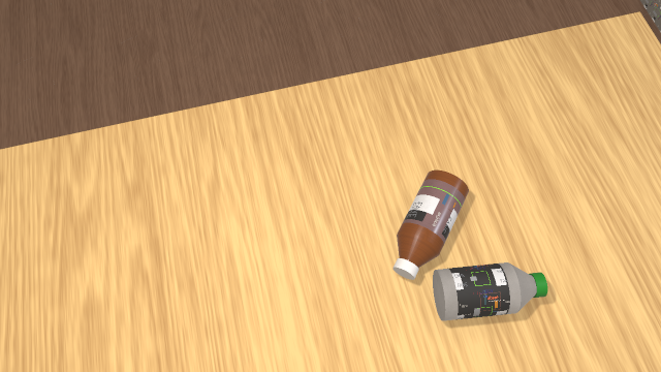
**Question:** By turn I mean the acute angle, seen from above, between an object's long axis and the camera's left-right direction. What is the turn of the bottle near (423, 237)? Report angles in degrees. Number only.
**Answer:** 62

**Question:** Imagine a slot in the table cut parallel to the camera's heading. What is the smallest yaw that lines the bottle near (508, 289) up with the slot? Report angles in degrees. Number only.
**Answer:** 86

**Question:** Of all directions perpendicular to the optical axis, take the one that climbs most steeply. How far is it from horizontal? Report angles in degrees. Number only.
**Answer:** 24

